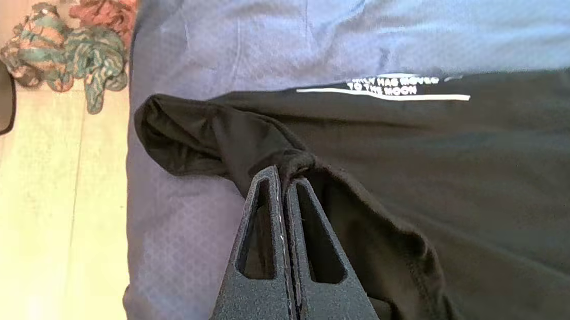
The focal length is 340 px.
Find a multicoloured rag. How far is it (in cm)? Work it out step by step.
Location: (92, 45)
Opposite edges: (92, 26), (101, 108)
Size in the image = √((101 − 92)² + (108 − 26)²) = 82 px
True size ≈ 24.9 cm
Distance from the camera = focal length × true size / size in the image = 340 × 24.9 / 82 = 103.2 cm
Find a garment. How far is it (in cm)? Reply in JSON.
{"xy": [440, 172], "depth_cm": 29.3}
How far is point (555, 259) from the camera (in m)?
0.267
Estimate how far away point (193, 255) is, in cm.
26.5
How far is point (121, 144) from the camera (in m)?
0.926
